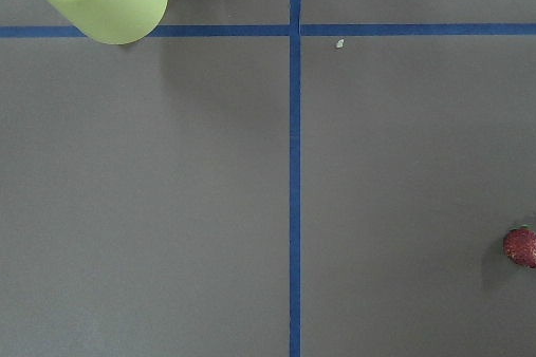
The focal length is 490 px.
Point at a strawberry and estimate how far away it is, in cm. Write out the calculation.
Position in the image: (523, 244)
Endpoints: (515, 262), (534, 231)
Span in pixels = sqrt((534 - 515)^2 + (262 - 231)^2) = 36 px
Physical span ≈ 3.1 cm
Depth = focal length * physical span / span in pixels = 490 * 3.1 / 36 = 42.2 cm
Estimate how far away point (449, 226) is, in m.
0.42
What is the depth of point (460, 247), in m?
0.42
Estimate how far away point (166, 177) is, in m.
0.43
